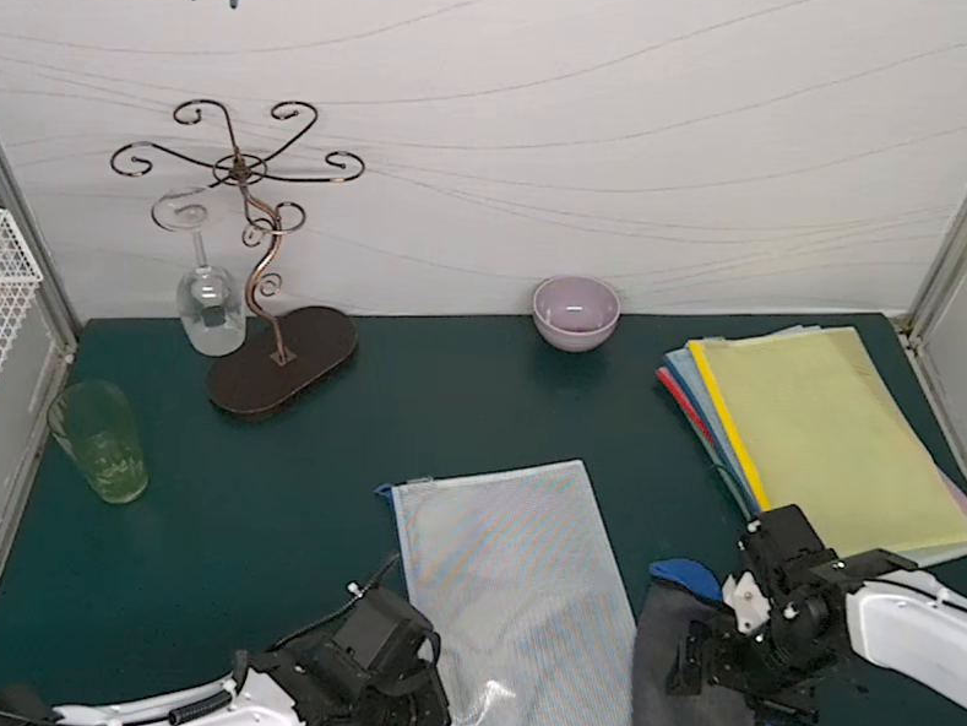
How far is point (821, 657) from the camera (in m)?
0.735
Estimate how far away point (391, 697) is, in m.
0.748
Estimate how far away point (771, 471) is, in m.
1.061
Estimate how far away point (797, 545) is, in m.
0.749
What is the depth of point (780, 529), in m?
0.758
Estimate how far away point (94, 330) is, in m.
1.253
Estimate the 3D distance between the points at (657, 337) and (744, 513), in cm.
27.6
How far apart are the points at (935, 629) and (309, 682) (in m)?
0.434
